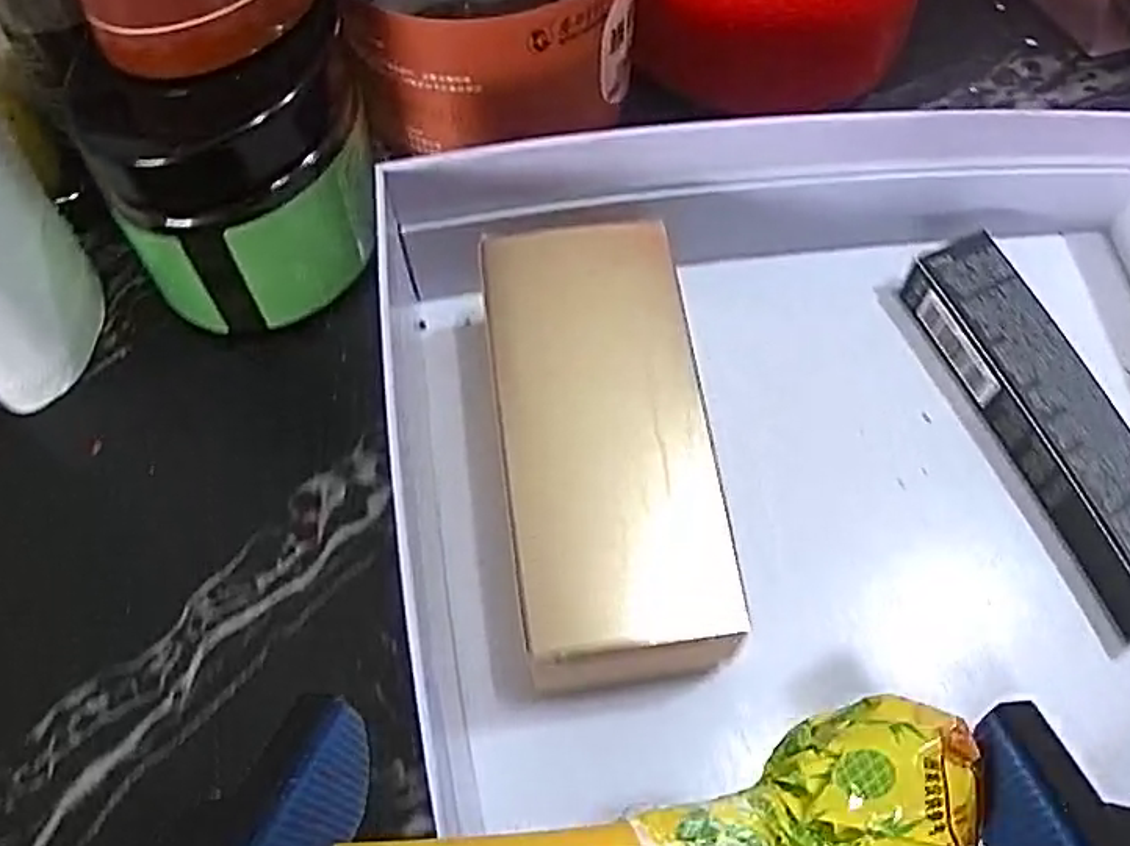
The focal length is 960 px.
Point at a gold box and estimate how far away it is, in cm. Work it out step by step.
Pixel: (606, 448)
Opposite edges: (502, 467), (712, 438)
Size in the image = sqrt((712 - 502)**2 + (467 - 438)**2) = 212 px
True size ~ 4.3 cm
Depth = focal length * true size / size in the image = 960 * 4.3 / 212 = 19.5 cm
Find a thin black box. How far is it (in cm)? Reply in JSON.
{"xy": [1055, 430], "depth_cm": 22.9}
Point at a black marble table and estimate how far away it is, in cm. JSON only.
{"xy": [97, 626], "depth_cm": 21.2}
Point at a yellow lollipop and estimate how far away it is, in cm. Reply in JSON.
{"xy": [874, 824], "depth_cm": 9.8}
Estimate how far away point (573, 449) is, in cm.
19.6
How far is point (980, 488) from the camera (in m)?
0.241
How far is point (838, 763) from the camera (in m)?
0.103
